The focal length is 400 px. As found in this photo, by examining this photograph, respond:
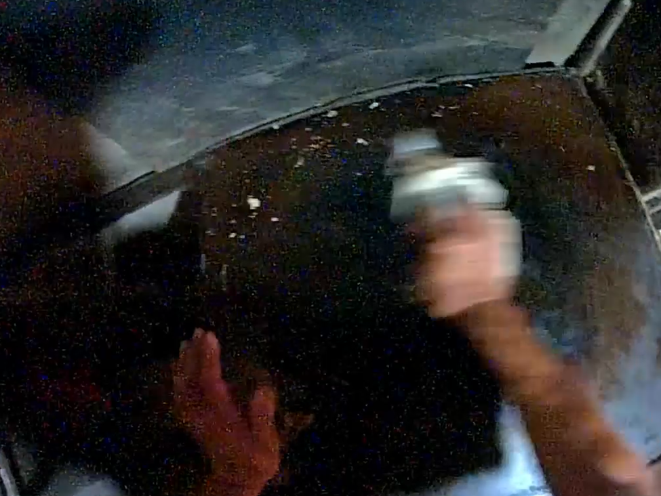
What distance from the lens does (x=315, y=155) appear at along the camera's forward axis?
51.8 cm

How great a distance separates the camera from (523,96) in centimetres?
52.3

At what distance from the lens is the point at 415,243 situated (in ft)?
1.47

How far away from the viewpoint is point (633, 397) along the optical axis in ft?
1.25

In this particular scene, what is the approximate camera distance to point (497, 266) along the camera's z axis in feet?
1.33

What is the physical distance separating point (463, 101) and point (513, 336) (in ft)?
1.09

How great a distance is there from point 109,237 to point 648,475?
0.83 metres

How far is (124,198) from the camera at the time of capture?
54.8cm

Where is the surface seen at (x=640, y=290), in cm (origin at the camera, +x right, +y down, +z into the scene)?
(41.4, 4.3, 42.2)

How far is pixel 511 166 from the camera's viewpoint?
48.4cm

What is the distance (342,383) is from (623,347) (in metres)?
0.36

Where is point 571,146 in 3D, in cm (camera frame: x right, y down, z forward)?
(33.7, -15.8, 49.1)

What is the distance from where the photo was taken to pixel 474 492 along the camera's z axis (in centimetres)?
39.3

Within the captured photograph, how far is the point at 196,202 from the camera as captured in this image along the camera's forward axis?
0.53 metres

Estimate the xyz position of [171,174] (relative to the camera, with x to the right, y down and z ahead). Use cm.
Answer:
(-23.2, -11.2, 55.0)
